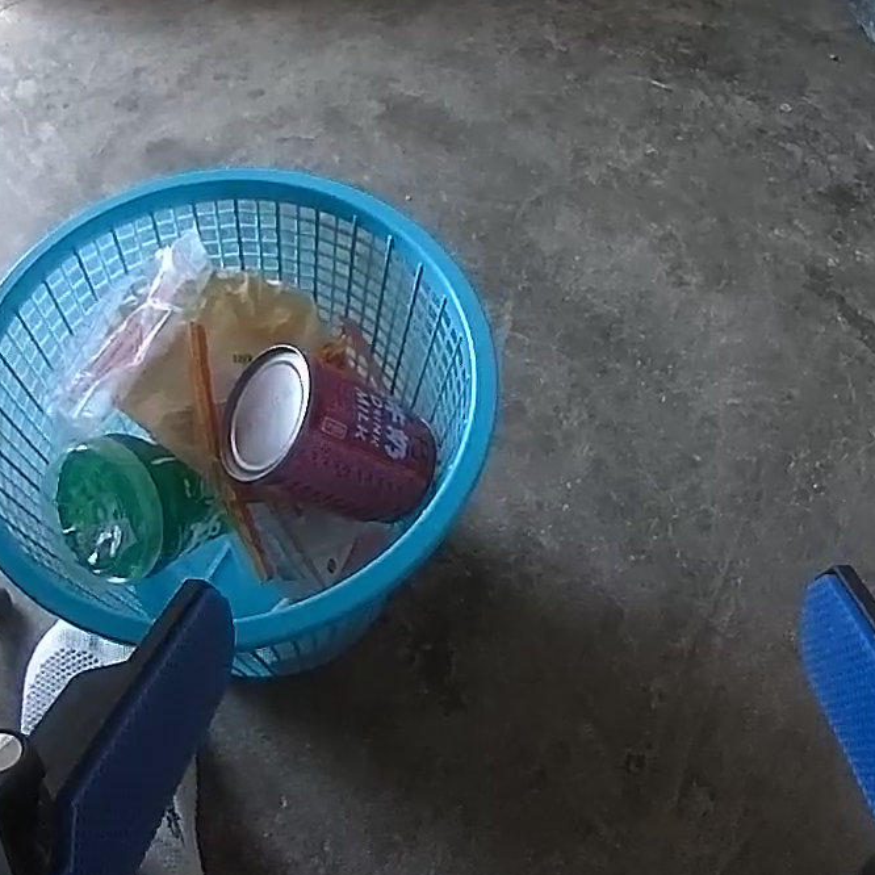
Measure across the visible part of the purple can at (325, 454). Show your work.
Real size ≈ 5.7 cm
Edge pixels: (311, 501), (351, 373)
Apparent size = √((351 − 311)² + (501 − 373)²) = 134 px
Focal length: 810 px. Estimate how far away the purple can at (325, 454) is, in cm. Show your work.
Distance = focal length × real size ÷ apparent size = 810 × 5.7 ÷ 134 = 34.5 cm
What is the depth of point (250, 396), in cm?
34.7
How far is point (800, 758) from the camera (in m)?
0.45
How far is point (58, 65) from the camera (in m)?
0.74
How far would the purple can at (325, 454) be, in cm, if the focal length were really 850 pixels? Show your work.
Distance = focal length × real size ÷ apparent size = 850 × 5.7 ÷ 134 = 36.2 cm
